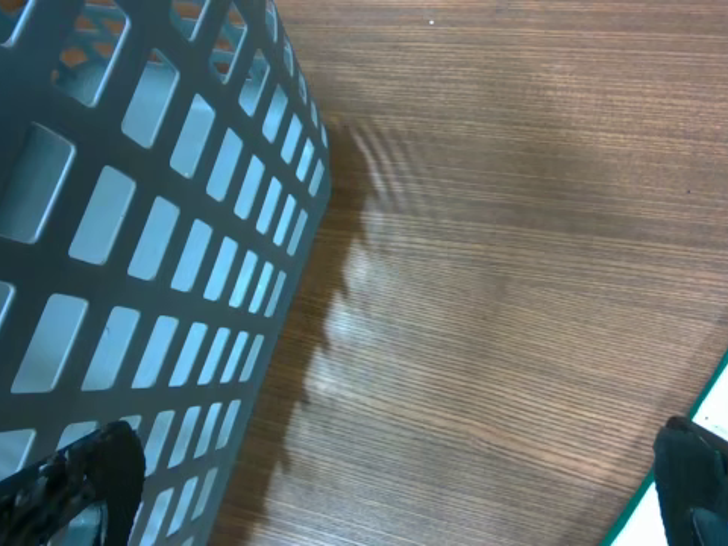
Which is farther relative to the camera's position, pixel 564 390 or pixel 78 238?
pixel 564 390

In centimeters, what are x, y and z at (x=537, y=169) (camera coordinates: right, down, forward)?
(11.2, -6.7, 30.8)

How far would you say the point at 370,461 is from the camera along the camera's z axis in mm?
294

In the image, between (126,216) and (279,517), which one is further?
(279,517)

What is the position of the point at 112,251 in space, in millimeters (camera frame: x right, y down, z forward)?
(-73, -6, 150)

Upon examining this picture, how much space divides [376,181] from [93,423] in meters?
0.228

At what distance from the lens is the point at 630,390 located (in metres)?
0.262

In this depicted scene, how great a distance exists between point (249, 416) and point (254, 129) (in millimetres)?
182

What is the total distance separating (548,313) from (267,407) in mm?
185

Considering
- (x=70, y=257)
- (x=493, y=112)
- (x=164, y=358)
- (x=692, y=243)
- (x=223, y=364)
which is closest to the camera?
(x=70, y=257)

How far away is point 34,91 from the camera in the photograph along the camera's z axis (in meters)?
0.116

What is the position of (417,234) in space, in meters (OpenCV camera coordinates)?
(0.036, -0.025, 0.320)

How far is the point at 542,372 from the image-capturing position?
0.278 m

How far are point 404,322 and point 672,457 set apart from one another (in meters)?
0.228

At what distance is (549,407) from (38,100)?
26.4 centimetres

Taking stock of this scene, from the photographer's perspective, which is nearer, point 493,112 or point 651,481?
point 651,481

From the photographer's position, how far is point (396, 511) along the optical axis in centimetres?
28.3

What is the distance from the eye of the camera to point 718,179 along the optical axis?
0.902ft

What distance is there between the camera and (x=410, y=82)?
35.0cm

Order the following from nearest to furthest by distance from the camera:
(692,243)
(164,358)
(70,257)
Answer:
(70,257) < (164,358) < (692,243)

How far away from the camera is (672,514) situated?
0.268ft

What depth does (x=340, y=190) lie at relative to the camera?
34.4 cm

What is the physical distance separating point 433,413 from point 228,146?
0.615 ft
